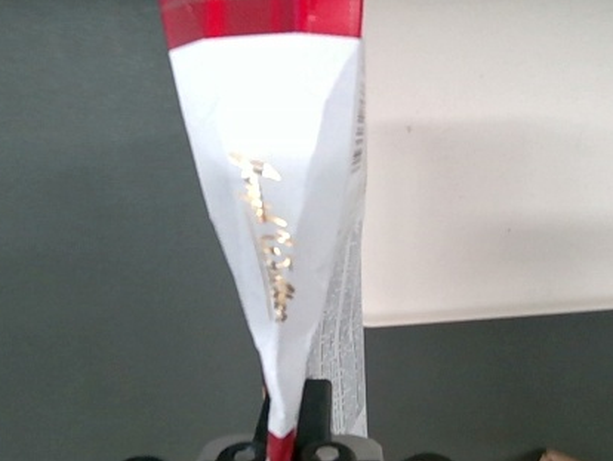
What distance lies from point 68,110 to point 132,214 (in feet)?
0.275

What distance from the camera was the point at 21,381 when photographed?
17.64 inches

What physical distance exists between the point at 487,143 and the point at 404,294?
121mm

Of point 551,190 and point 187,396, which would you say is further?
point 187,396

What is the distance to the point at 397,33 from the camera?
37.8 cm

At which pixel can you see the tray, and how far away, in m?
(572, 123), 0.379 m

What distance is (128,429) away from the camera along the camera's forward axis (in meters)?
0.448

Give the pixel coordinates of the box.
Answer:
(273, 197)

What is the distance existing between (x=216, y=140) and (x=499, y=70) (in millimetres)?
308

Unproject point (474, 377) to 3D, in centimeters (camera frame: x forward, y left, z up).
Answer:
(41.8, -12.4, -10.8)

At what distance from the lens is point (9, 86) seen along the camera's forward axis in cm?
40.8

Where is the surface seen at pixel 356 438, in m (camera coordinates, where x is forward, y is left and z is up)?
(0.141, -0.012, -0.051)

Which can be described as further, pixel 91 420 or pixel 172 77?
pixel 91 420

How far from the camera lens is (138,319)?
16.98 inches

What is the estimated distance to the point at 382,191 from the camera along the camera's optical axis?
397mm

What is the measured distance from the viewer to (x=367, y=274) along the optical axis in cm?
40.8

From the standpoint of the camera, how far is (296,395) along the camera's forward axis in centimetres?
13.0

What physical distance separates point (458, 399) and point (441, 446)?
4.0 centimetres

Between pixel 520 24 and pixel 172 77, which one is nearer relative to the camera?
pixel 520 24
